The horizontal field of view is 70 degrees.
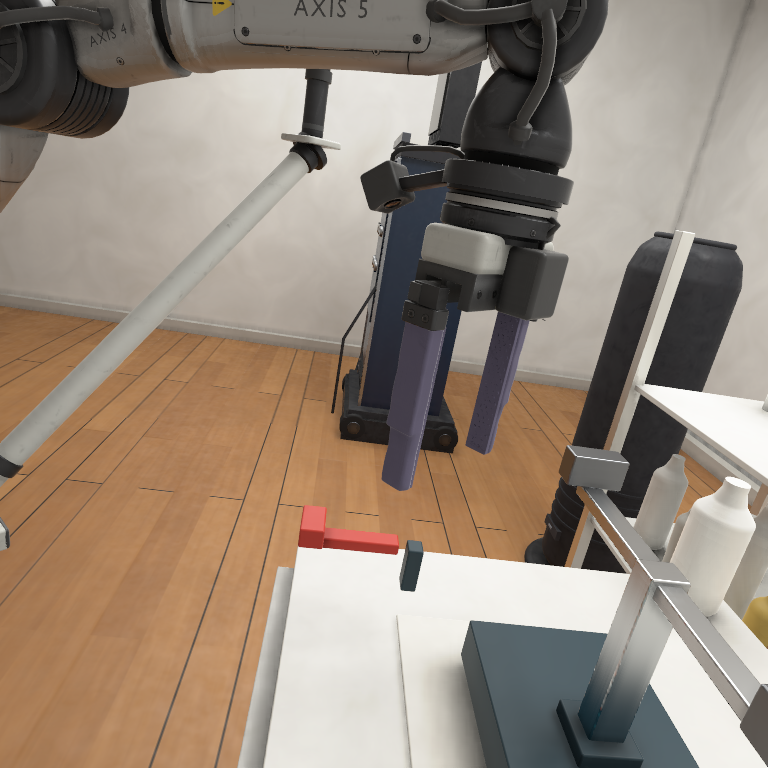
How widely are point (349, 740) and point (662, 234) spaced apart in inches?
67.51

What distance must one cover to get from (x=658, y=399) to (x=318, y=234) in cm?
339.1

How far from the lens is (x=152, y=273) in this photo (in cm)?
417.2

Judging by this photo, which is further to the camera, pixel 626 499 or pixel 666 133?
pixel 666 133

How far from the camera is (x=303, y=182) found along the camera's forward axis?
13.147ft

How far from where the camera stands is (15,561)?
1733 mm

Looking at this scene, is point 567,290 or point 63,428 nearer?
point 63,428

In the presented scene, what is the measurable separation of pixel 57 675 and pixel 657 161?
4586 mm

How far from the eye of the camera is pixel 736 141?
3697 millimetres

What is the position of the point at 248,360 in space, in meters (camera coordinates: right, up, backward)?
(-0.958, 0.166, -3.896)

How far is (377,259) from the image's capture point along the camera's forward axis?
9.613ft

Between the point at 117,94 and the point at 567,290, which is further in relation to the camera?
the point at 567,290

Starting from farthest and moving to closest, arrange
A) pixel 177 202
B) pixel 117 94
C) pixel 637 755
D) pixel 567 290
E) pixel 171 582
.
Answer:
pixel 567 290 > pixel 177 202 > pixel 171 582 > pixel 637 755 > pixel 117 94

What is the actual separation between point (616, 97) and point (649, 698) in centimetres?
437.5

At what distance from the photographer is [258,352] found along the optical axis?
4.10 meters

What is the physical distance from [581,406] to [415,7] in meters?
4.20

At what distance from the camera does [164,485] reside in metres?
2.26

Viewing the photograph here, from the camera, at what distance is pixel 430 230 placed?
0.957 feet

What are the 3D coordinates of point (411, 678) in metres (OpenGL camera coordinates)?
(0.027, -0.286, -0.535)

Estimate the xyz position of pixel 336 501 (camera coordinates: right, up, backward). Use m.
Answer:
(-0.204, -0.505, -2.367)

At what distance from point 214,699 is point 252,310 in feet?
10.72

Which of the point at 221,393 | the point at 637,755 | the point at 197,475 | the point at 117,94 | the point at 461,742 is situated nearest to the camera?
the point at 117,94

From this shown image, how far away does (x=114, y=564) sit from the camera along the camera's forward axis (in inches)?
70.57
